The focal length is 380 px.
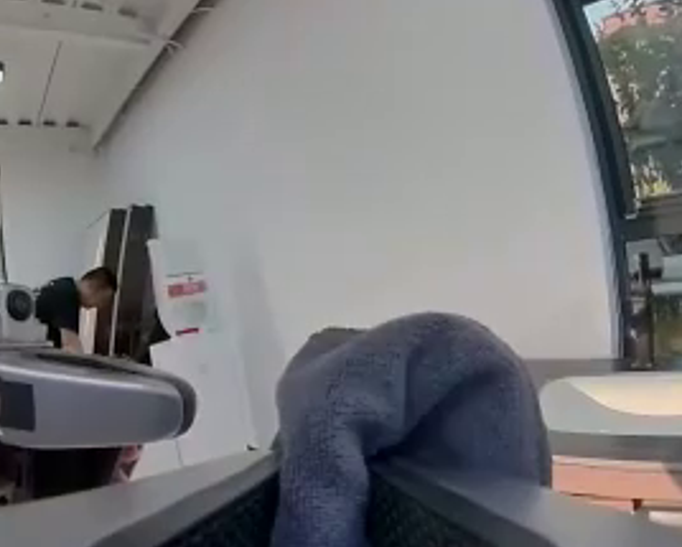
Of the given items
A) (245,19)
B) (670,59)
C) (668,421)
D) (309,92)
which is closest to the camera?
(668,421)

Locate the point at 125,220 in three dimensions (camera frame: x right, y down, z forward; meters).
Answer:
(-1.639, -0.403, 2.686)

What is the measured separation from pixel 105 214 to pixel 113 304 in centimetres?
71.9

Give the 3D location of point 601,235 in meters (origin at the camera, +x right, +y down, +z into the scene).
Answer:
(0.680, -0.097, 0.888)

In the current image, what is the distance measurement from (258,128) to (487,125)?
116.7 cm

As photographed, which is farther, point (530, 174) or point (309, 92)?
point (309, 92)

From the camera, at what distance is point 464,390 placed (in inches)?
3.97

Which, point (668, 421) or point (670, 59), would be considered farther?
point (670, 59)

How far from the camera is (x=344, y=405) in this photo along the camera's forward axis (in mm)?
94

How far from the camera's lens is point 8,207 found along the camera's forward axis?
3025 mm

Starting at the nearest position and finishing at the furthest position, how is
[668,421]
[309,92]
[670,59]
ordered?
[668,421] < [670,59] < [309,92]

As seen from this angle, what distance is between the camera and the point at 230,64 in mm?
1919

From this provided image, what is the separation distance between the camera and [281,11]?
1593 mm

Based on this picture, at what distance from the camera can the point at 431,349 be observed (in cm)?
10.2

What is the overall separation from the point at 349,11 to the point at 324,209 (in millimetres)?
807

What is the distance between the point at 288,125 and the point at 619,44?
4.385 ft

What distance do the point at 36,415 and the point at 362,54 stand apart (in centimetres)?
150.0

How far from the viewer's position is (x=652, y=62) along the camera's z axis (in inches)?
36.86

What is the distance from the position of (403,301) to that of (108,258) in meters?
2.321

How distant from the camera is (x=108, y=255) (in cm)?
258.9

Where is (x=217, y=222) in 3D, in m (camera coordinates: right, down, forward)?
(-0.718, -0.295, 2.159)

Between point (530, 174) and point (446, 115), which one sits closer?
point (530, 174)

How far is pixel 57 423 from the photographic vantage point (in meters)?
0.122
